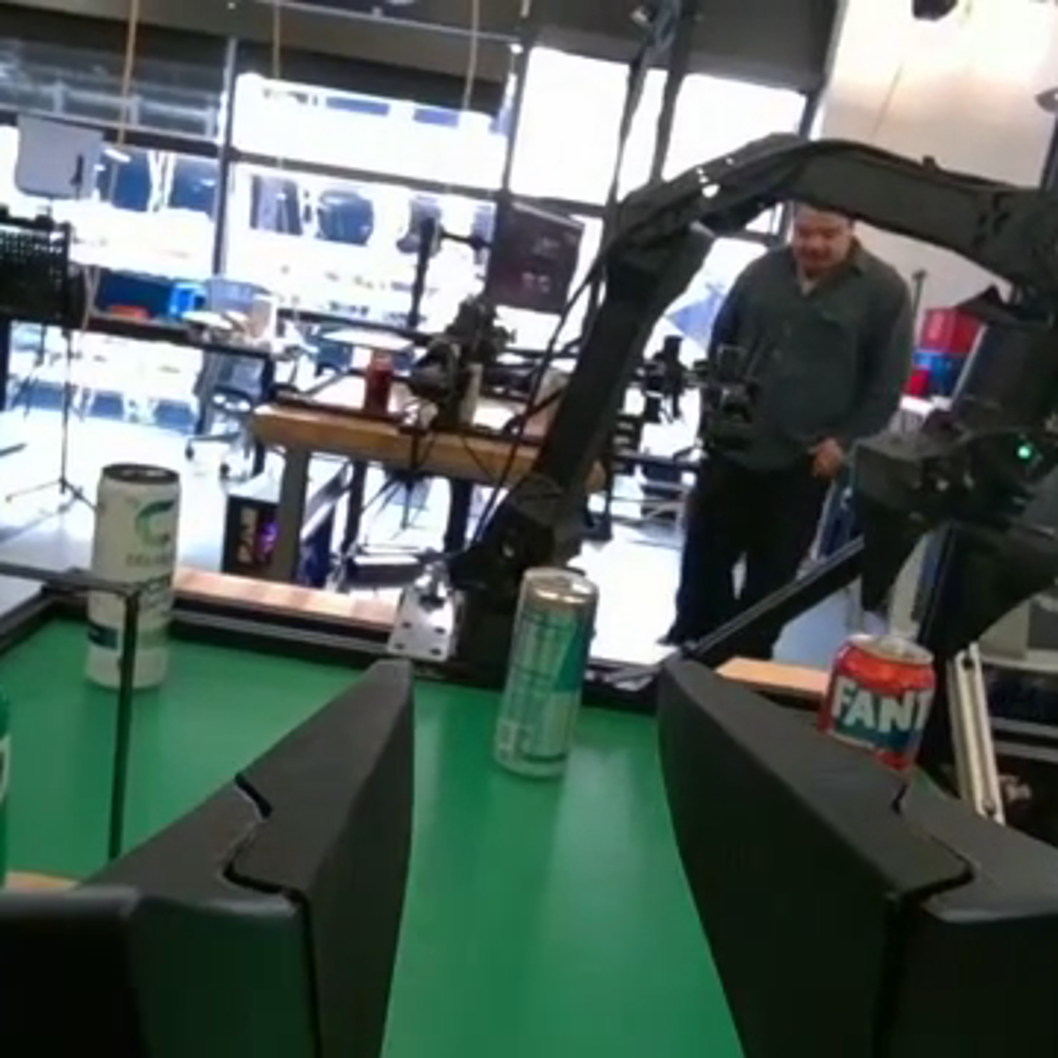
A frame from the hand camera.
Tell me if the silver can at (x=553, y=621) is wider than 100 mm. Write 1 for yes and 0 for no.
0

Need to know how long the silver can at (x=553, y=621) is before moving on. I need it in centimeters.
About 14.1 cm, I think.

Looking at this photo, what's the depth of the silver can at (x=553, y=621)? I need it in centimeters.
I'd estimate 64.2 cm.

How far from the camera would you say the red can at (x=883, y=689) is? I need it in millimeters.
Estimated at 661 mm.

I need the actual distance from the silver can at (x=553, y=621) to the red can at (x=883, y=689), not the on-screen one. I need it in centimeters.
23.7 cm or so.

